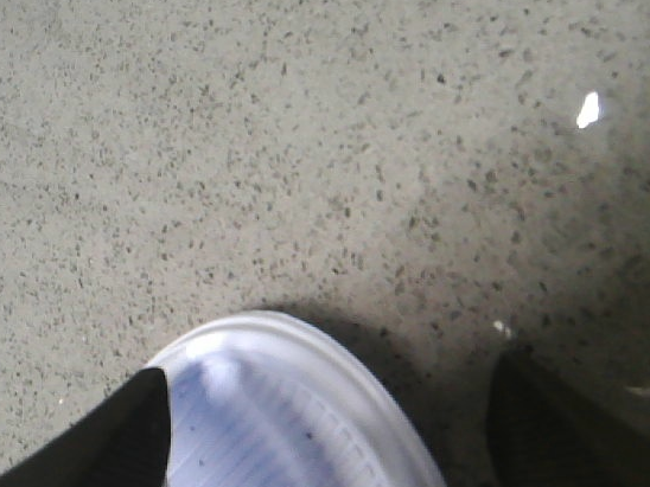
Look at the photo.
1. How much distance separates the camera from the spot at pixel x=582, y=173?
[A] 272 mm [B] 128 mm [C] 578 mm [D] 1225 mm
[B]
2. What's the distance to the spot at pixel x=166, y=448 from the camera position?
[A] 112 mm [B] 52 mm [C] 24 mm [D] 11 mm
[A]
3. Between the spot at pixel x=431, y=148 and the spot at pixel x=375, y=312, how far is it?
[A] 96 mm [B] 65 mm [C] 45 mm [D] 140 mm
[C]
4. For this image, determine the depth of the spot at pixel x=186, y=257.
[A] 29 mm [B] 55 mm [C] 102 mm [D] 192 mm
[D]
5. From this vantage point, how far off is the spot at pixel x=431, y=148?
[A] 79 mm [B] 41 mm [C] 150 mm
[C]
